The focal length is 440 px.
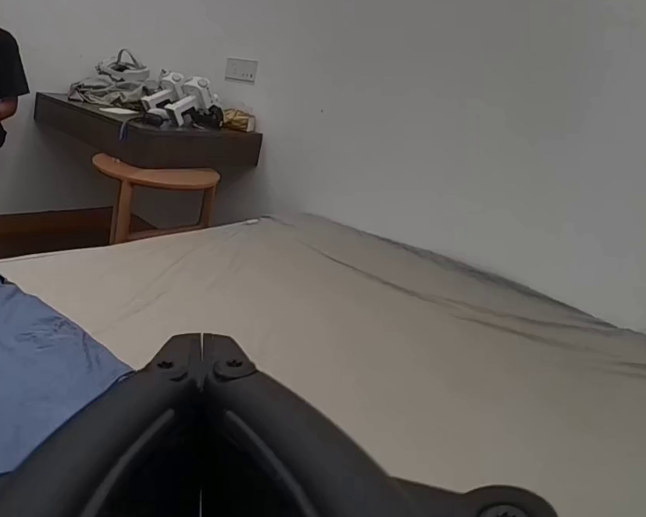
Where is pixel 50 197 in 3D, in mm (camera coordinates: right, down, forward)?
(-1396, -272, 1968)

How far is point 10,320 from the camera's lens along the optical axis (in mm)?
612

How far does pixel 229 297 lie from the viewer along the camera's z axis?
939 mm

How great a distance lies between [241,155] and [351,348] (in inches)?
42.77

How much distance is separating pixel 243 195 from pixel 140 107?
1.915 ft

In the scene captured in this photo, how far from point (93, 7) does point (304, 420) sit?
2311 millimetres

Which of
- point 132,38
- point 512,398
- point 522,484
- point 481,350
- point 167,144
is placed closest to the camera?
point 522,484

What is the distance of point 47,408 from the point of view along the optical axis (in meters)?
0.495

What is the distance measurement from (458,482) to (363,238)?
1012 mm

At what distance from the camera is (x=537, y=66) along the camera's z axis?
118.8 cm

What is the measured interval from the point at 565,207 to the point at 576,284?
0.768 feet

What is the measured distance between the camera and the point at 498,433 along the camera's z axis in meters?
0.706

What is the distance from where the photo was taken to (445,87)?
1353 millimetres

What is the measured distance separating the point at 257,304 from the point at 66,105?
1300mm

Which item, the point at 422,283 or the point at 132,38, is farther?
the point at 132,38

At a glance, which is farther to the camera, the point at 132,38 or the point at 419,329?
the point at 132,38

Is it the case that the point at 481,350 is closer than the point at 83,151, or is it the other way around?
the point at 481,350

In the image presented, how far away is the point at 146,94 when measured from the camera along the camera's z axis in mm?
1664

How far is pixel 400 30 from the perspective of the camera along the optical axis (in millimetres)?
1375

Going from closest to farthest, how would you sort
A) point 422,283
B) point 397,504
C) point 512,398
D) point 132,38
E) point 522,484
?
1. point 397,504
2. point 522,484
3. point 512,398
4. point 422,283
5. point 132,38

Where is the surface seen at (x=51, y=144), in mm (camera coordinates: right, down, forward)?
(-1344, -529, 1855)

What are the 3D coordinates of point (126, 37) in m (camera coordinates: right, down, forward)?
(-0.990, -1.134, 1.916)

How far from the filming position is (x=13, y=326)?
1.979ft
